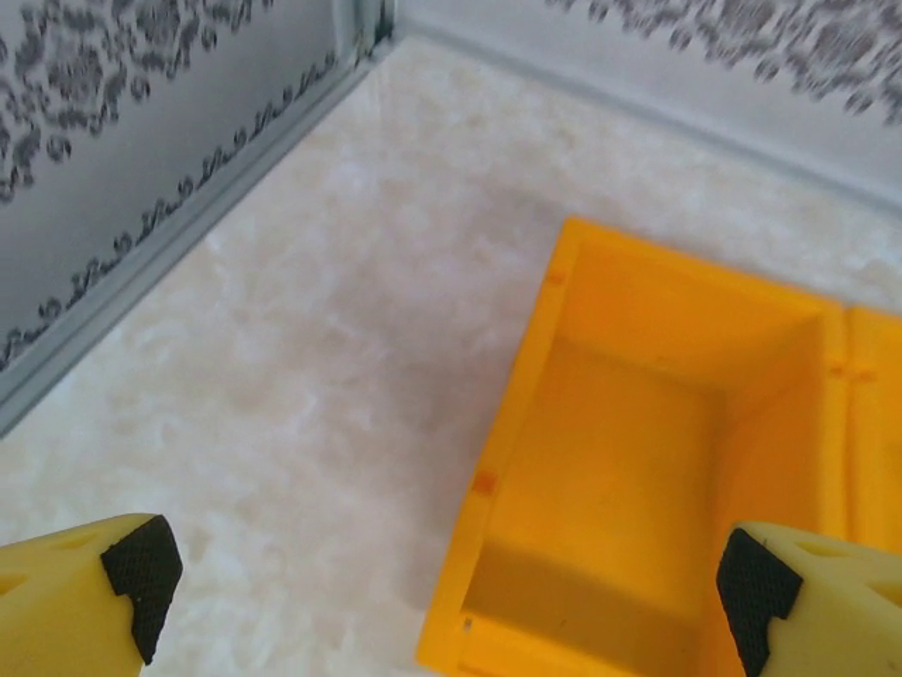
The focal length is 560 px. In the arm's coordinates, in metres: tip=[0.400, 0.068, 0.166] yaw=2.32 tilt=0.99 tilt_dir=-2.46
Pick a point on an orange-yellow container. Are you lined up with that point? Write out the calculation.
Orange-yellow container: at (875, 415)
Spot straight below the gripper: (408, 617)
Offset right in the picture ≈ 0.162 m
Offset up in the picture ≈ 0.061 m
Picture right, in the arm's axes = (cos(yaw), sin(yaw)) = (cos(2.32), sin(2.32)) = (-0.681, 0.732)
Picture up, in the arm's axes = (-sin(yaw), cos(yaw)) = (-0.732, -0.681)
Move = offset right * picture right + offset up * picture up = 0.162 * (-0.681, 0.732) + 0.061 * (-0.732, -0.681) = (-0.155, 0.077) m
New position = tip + move = (0.400, 0.068) + (-0.155, 0.077) = (0.245, 0.145) m
Length of the move = sqrt((-0.155)^2 + 0.077^2) = 0.173 m
Lined up (within 0.02 m)? 0.173 >= 0.02, so no
